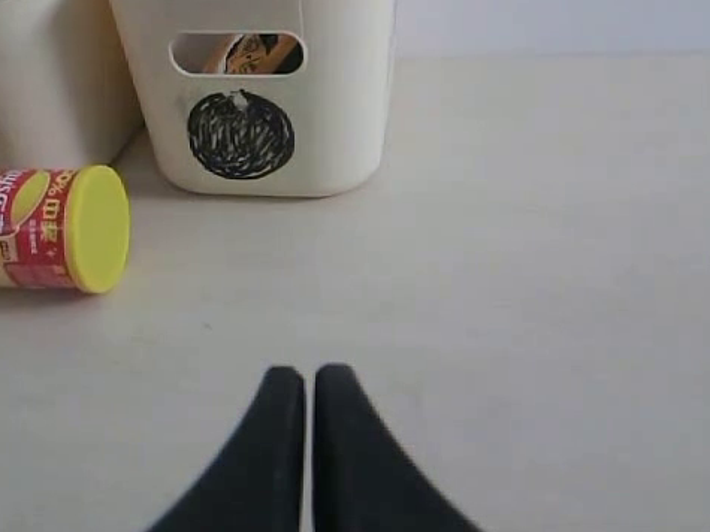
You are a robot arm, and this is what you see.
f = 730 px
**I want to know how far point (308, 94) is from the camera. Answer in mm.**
approximately 428 mm

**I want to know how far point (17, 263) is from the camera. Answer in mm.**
approximately 375 mm

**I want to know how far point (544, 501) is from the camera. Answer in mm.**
approximately 307 mm

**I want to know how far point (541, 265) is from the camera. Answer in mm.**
approximately 424 mm

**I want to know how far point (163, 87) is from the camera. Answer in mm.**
approximately 436 mm

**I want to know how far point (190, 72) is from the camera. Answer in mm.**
approximately 449 mm

